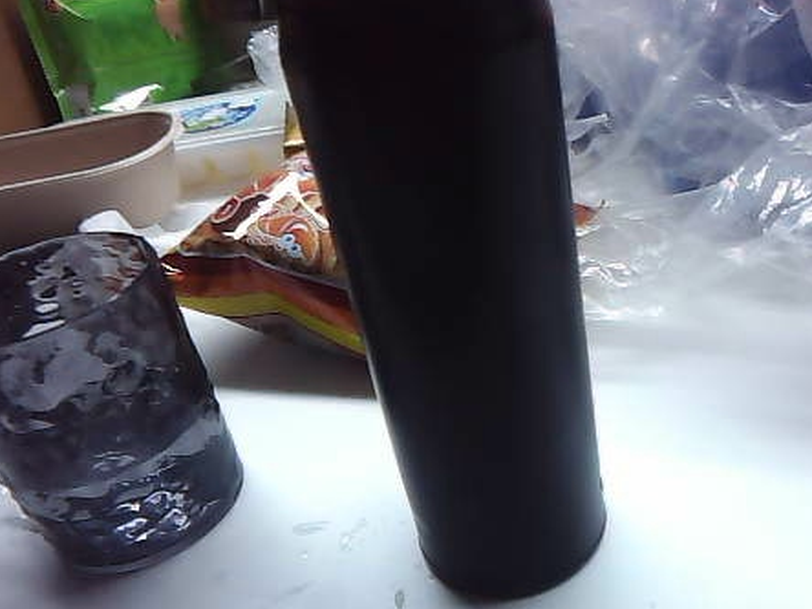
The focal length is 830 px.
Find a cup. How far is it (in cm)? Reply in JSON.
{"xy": [66, 373], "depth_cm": 25.5}
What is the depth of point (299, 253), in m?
0.361
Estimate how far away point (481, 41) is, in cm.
16.5
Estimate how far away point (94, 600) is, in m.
0.289
